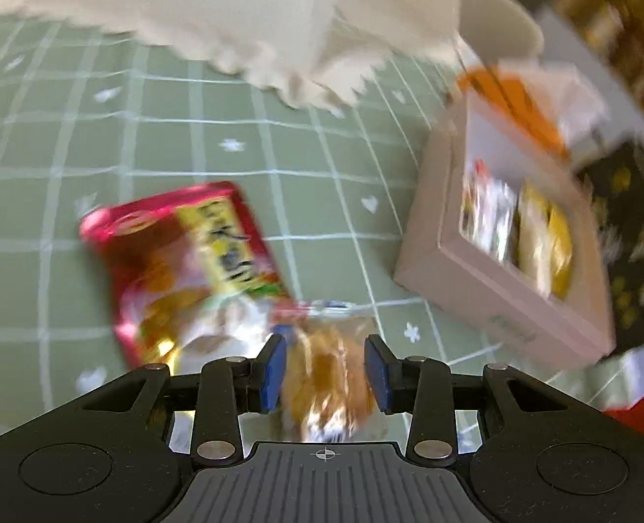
How far is the red snack bag at pixel (185, 264) from where the picture was taken (centimetres)? -> From where the picture was taken, the red snack bag at pixel (185, 264) is about 17.6 centimetres away.
What's the depth of the wrapped bread bun at pixel (330, 377) in this frame (centimetres)? -> The wrapped bread bun at pixel (330, 377) lies at roughly 17.4 centimetres from the camera.
Out of point (300, 126) and point (104, 315), which one is the farther away? -> Between point (300, 126) and point (104, 315), the more distant from the lens is point (300, 126).
How much distance separates the camera from point (87, 493) (centimetres)? -> The z-distance from the camera to point (87, 493) is 4.4 centimetres.
